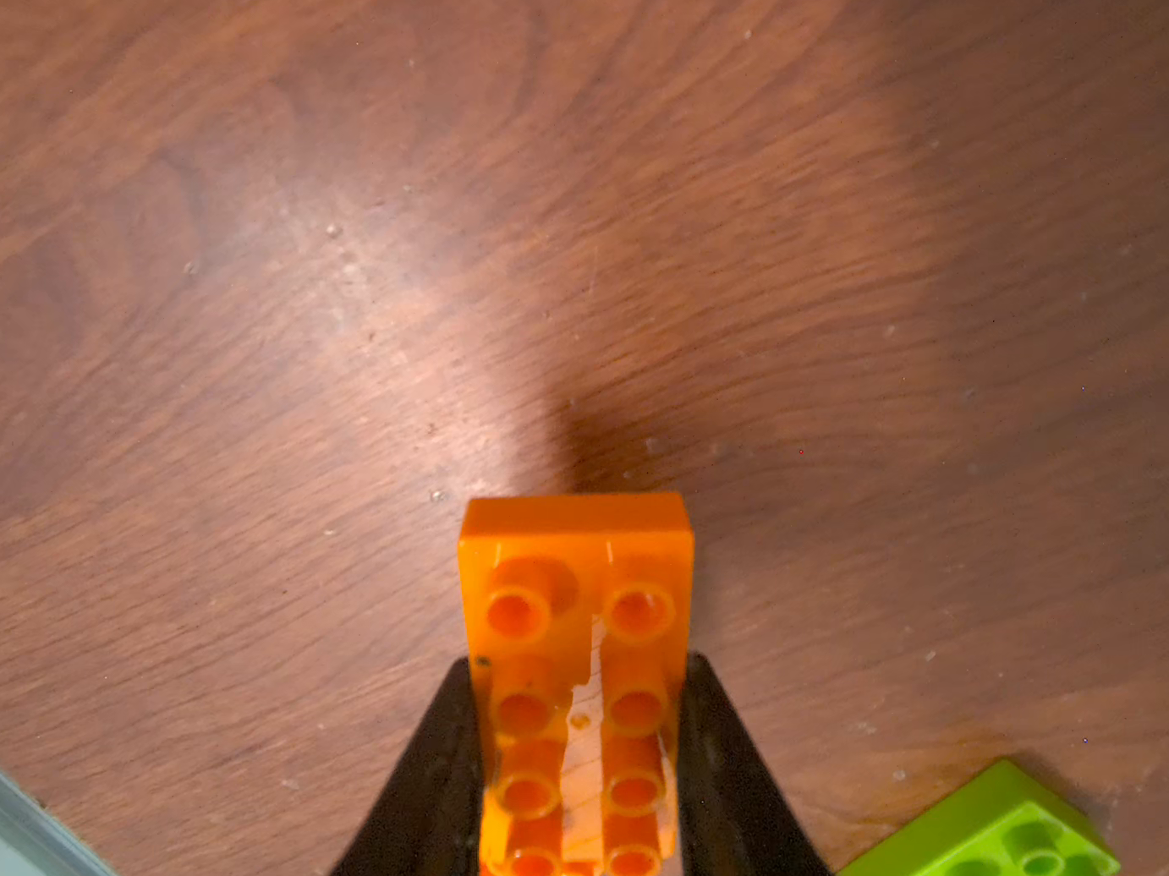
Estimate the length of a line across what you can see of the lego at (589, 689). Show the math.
Real size ≈ 3.1 cm
Edges: (473, 689), (682, 689)
Size in pixels = 682 − 473 = 209 px
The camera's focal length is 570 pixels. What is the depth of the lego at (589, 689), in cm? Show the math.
Depth = focal length × real size ÷ size in pixels = 570 × 3.1 ÷ 209 = 8.5 cm
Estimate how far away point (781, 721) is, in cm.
12.8
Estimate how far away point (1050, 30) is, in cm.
8.2
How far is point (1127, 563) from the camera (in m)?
0.112
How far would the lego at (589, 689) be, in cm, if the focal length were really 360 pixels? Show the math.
Depth = focal length × real size ÷ size in pixels = 360 × 3.1 ÷ 209 = 5.3 cm
